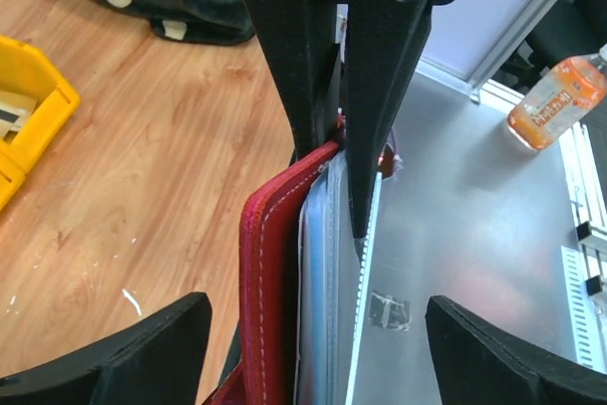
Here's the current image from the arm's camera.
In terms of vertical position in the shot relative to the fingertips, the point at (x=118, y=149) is further up.
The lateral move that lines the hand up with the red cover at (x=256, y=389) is 1.1 cm to the left.
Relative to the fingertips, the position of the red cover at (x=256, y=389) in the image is lower.
